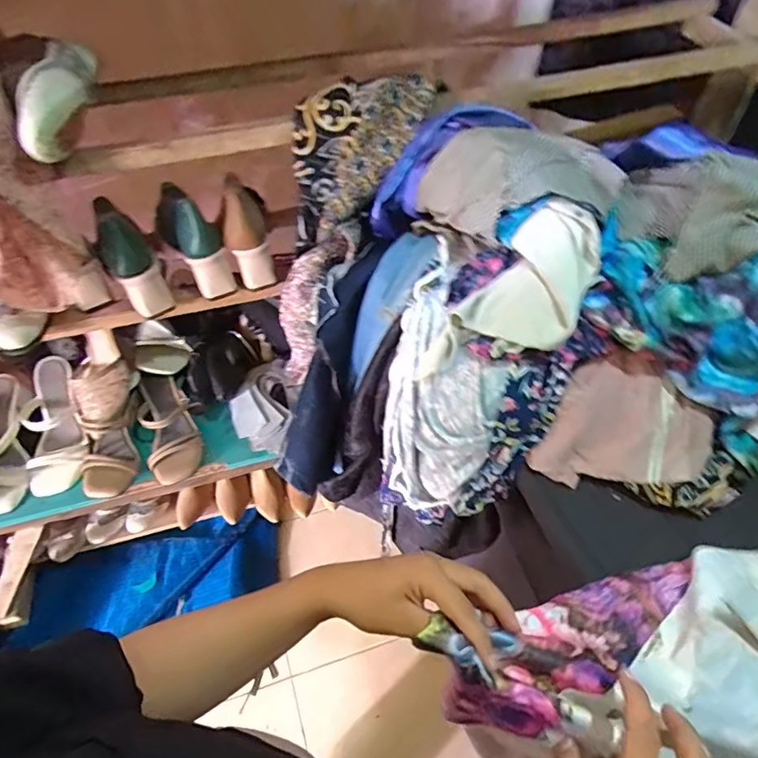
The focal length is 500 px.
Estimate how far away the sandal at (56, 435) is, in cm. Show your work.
Opposite edges: (49, 356), (60, 494)
Real size ≈ 23.1 cm
Size in the image = √((60 - 49)² + (494 - 356)²) = 138 px
Distance = focal length · real size / size in the image = 500 · 23.1 / 138 = 83.7 cm
